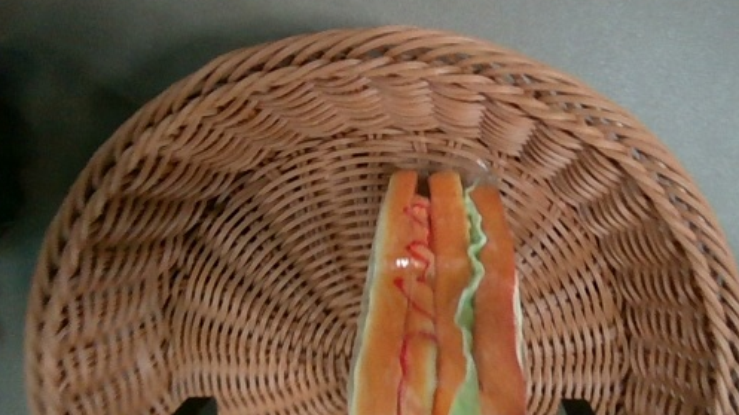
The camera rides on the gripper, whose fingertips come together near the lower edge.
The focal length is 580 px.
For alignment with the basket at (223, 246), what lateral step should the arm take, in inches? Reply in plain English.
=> The off-center distance of the basket at (223, 246) from the gripper centerline is 3.3 inches left.
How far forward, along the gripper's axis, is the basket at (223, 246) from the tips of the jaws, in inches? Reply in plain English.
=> Moving straight along its axis, the tool tip reaches the level of the basket at (223, 246) after 4.1 inches.
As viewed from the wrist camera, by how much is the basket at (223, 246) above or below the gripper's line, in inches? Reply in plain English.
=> The up/down move of the end effector in its own frame that lines it up with the basket at (223, 246) is 1.0 inches up.
